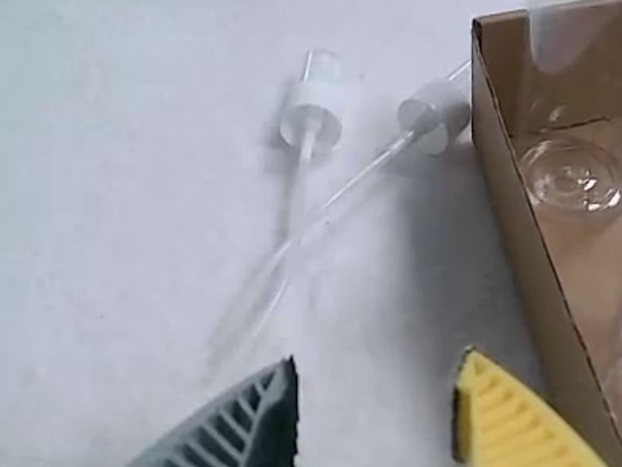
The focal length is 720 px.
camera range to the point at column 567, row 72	19.3 centimetres.
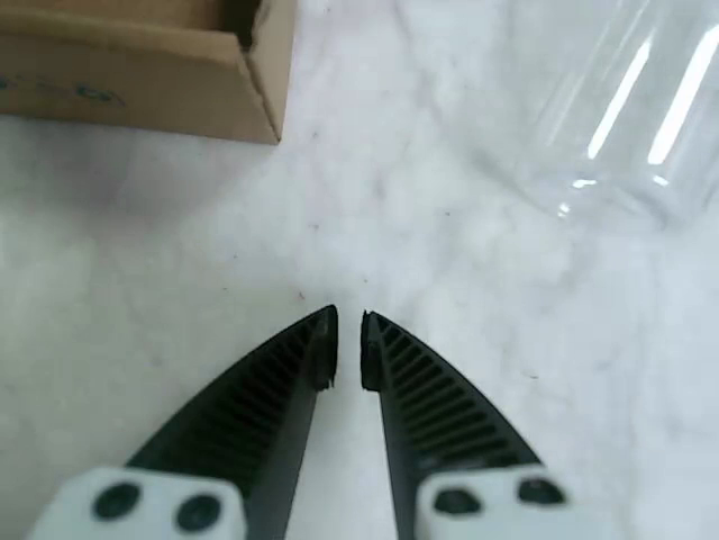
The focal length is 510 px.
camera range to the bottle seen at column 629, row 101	15.2 centimetres.
